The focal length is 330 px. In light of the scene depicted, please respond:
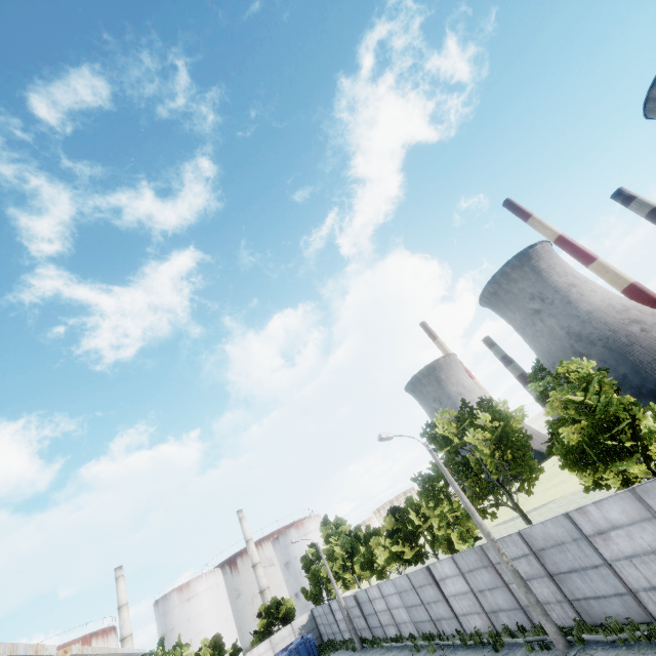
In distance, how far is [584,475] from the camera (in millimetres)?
13328

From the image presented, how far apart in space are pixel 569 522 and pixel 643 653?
3762mm

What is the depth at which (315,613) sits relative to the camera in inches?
1652

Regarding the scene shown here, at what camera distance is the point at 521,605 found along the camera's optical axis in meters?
15.7

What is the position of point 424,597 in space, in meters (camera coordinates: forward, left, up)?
(21.88, -6.46, -17.94)

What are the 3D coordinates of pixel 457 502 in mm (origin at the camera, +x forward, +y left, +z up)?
(19375, -7659, -10323)

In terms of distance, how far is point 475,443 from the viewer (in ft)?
60.4

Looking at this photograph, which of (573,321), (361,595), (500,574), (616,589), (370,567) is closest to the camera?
(616,589)

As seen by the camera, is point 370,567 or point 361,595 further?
point 370,567

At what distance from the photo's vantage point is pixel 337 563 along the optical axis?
35719mm

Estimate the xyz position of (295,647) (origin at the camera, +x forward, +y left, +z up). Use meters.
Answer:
(34.81, 3.43, -33.89)

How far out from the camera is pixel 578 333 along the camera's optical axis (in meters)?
76.7

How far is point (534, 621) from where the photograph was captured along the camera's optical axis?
15297mm

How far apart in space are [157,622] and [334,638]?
45964mm

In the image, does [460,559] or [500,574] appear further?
[460,559]

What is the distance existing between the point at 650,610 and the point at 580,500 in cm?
2561

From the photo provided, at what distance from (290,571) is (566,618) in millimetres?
73183

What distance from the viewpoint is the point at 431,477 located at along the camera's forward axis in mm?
20266

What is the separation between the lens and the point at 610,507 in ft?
39.0

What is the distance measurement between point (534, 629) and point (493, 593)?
2431 millimetres

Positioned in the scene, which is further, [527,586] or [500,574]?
[500,574]

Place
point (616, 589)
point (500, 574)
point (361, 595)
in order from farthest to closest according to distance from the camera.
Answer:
point (361, 595) > point (500, 574) > point (616, 589)

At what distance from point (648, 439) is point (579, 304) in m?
81.7
